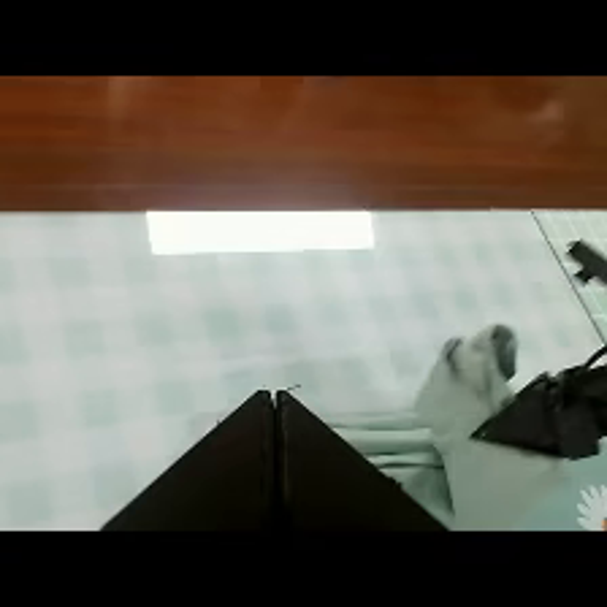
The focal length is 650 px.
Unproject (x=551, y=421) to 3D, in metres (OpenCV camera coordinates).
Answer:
(0.214, 0.086, 0.517)

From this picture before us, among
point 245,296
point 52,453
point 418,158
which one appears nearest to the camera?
point 52,453

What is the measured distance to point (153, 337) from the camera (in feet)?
2.280

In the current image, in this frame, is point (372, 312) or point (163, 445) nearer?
point (163, 445)

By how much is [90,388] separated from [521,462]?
0.403 m

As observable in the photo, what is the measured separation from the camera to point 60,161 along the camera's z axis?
0.755 meters

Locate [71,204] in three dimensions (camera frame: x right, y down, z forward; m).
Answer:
(-0.237, -0.123, 0.733)

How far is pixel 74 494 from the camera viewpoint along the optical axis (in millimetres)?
588

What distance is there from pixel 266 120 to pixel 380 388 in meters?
0.419

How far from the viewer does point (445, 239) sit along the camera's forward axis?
968 mm

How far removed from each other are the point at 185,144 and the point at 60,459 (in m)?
0.439

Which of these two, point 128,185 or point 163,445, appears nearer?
point 163,445

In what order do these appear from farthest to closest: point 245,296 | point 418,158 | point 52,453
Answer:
point 418,158
point 245,296
point 52,453

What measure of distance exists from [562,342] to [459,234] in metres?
0.221

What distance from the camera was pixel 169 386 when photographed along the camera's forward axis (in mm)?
676

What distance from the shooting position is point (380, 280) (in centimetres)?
87.3

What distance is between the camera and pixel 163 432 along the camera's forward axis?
0.650 m

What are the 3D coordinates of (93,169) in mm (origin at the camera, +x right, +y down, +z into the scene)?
(-223, -171, 768)

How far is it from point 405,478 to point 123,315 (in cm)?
36.1

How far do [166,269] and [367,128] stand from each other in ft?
1.470

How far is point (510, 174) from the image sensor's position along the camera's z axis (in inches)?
43.93

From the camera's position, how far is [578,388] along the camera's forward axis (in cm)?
51.5

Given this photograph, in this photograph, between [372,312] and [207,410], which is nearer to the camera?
[207,410]
